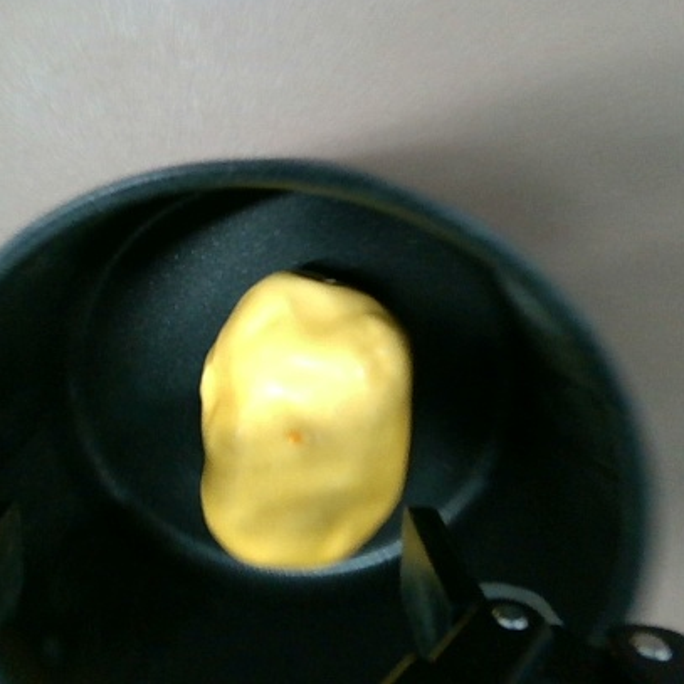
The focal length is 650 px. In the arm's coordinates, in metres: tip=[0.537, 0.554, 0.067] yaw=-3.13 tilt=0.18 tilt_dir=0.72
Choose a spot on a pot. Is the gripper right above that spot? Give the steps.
Pot: at (138, 365)
Where the gripper would land: (234, 466)
Error right in the picture ≈ -0.041 m
Error up in the picture ≈ 0.015 m
Picture right, in the arm's axes = (cos(yaw), sin(yaw)) = (cos(-3.13), sin(-3.13)) = (-1.000, -0.012)
Picture up, in the arm's axes = (-sin(yaw), cos(yaw)) = (0.012, -1.000)
Move = error right * picture right + error up * picture up = -0.041 * (-1.000, -0.012) + 0.015 * (0.012, -1.000) = (0.041, -0.015) m
Goal = tip + move = (0.537, 0.554) + (0.041, -0.015) = (0.578, 0.539) m
Length of the move = sqrt(0.041^2 + (-0.015)^2) = 0.044 m
Lined up (within 0.02 m)? 0.044 >= 0.02, so no
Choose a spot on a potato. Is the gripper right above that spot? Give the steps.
Potato: at (306, 419)
Where the gripper would land: (234, 466)
Error right in the picture ≈ 0.020 m
Error up in the picture ≈ 0.016 m
Picture right, in the arm's axes = (cos(yaw), sin(yaw)) = (cos(-3.13), sin(-3.13)) = (-1.000, -0.012)
Picture up, in the arm's axes = (-sin(yaw), cos(yaw)) = (0.012, -1.000)
Move = error right * picture right + error up * picture up = 0.020 * (-1.000, -0.012) + 0.016 * (0.012, -1.000) = (-0.020, -0.016) m
Goal = tip + move = (0.537, 0.554) + (-0.020, -0.016) = (0.517, 0.538) m
Length of the move = sqrt((-0.020)^2 + (-0.016)^2) = 0.026 m
Lined up (within 0.02 m)? 0.026 >= 0.02, so no
